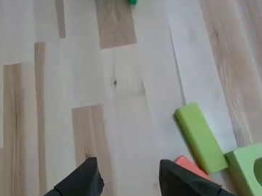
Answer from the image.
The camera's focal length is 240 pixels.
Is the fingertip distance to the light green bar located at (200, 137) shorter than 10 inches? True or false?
true
